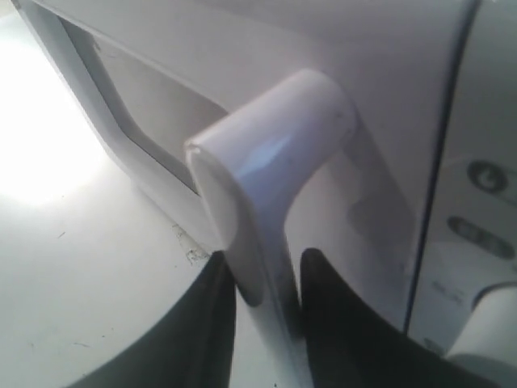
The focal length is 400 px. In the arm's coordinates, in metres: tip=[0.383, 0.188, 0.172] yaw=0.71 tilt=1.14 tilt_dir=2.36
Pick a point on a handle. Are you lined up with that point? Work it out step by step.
Handle: at (266, 162)
Where the gripper would land if it went straight down: (262, 291)
Offset right in the image ≈ 0.009 m
Offset up in the image ≈ 0.000 m
Image right, in the arm's axes = (cos(yaw), sin(yaw)) = (cos(0.71), sin(0.71)) = (0.758, 0.652)
Image up, in the arm's axes = (-sin(yaw), cos(yaw)) = (-0.652, 0.758)
Move = offset right × image right + offset up × image up = 0.009 × (0.758, 0.652) + 0.000 × (-0.652, 0.758) = (0.007, 0.006) m
Goal = tip + move = (0.383, 0.188) + (0.007, 0.006) = (0.390, 0.194) m
Length of the move = √(0.007² + 0.006²) = 0.009 m
Lined up (within 0.02 m)? 0.009 < 0.02, so yes
